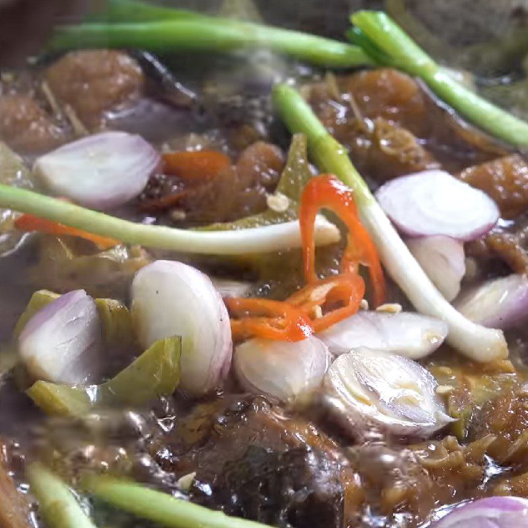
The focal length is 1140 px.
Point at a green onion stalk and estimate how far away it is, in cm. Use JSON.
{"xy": [386, 233], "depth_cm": 26.0}
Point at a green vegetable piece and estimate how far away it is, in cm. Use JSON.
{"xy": [202, 36], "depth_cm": 32.1}
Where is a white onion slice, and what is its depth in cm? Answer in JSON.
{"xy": [184, 318], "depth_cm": 22.6}
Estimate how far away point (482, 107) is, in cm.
30.5
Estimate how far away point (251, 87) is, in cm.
31.8
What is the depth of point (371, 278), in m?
0.256
